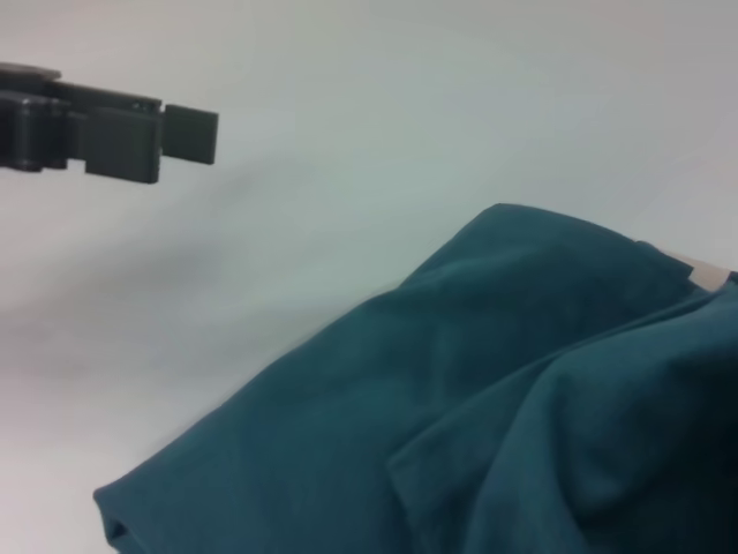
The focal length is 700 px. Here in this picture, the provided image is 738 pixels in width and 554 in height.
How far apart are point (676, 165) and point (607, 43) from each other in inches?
5.08

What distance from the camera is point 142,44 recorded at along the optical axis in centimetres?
48.4

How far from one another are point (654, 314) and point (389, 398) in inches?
4.48

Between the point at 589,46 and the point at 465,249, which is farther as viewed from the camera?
the point at 589,46

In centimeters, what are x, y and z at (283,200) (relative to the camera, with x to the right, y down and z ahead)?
(-4.9, -4.3, 37.3)

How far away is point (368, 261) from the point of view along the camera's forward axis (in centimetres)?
34.3

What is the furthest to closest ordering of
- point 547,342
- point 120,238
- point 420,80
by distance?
point 420,80 → point 120,238 → point 547,342

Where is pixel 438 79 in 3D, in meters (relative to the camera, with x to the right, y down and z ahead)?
(0.041, -0.129, 0.451)

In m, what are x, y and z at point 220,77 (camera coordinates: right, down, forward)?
(-0.100, -0.130, 0.454)

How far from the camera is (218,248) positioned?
350mm

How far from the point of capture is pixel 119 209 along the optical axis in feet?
1.217

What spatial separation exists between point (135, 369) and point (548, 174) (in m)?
0.236

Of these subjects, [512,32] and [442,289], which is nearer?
[442,289]

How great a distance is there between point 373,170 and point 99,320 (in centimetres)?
16.3

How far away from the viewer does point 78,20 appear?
1.666ft

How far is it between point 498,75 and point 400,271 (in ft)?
0.604

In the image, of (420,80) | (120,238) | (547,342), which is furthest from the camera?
(420,80)

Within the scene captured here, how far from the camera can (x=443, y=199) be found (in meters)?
0.372

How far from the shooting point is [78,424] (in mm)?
286

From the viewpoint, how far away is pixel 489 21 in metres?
0.498

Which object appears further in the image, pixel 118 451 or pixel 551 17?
pixel 551 17

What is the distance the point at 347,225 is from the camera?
1.181 ft
